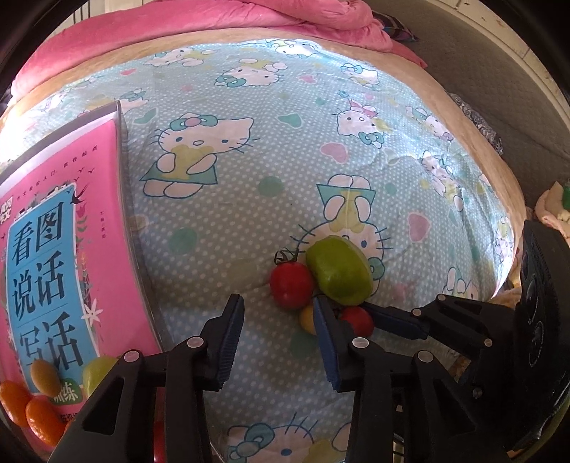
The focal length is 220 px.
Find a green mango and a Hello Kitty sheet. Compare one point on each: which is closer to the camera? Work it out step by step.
Green mango: pixel (339, 267), depth ~ 13.8 cm
Hello Kitty sheet: pixel (268, 145), depth ~ 19.4 cm
Comparison: 13.8 < 19.4
Closer: green mango
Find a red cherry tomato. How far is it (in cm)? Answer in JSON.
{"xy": [359, 319], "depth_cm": 13.6}
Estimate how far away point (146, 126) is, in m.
0.173
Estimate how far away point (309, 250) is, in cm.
15.0
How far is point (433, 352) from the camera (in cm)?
14.5
